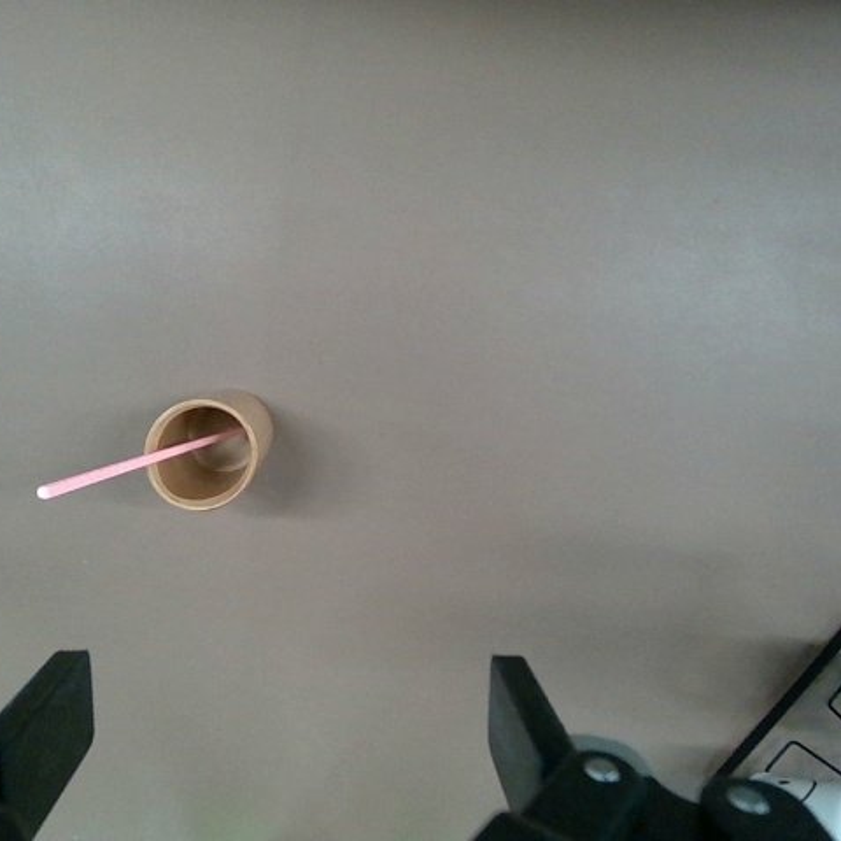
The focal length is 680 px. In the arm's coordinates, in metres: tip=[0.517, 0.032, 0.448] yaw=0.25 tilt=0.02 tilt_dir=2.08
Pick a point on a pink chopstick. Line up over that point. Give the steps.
Pink chopstick: at (90, 477)
Where the gripper would land: (328, 442)
Gap right in the picture ≈ -0.145 m
Gap up in the picture ≈ 0.004 m
Picture right, in the arm's axes = (cos(yaw), sin(yaw)) = (cos(0.25), sin(0.25)) = (0.969, 0.247)
Picture up, in the arm's axes = (-sin(yaw), cos(yaw)) = (-0.247, 0.969)
Move = gap right × picture right + gap up × picture up = -0.145 × (0.969, 0.247) + 0.004 × (-0.247, 0.969) = (-0.141, -0.032) m
Target = tip + move = (0.517, 0.032) + (-0.141, -0.032) = (0.376, 0.000) m
Distance to move = √((-0.141)² + (-0.032)²) = 0.145 m
Lined up to begin with (within 0.02 m)? 0.145 ≥ 0.02, so no
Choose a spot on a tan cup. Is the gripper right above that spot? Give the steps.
Tan cup: at (207, 477)
Where the gripper would land: (328, 442)
Gap right in the picture ≈ -0.103 m
Gap up in the picture ≈ -0.024 m
Picture right, in the arm's axes = (cos(yaw), sin(yaw)) = (cos(0.25), sin(0.25)) = (0.969, 0.247)
Picture up, in the arm's axes = (-sin(yaw), cos(yaw)) = (-0.247, 0.969)
Move = gap right × picture right + gap up × picture up = -0.103 × (0.969, 0.247) + (-0.024) × (-0.247, 0.969) = (-0.094, -0.049) m
Target = tip + move = (0.517, 0.032) + (-0.094, -0.049) = (0.423, -0.017) m
Distance to move = √((-0.094)² + (-0.049)²) = 0.106 m
Lined up (within 0.02 m)? 0.106 ≥ 0.02, so no
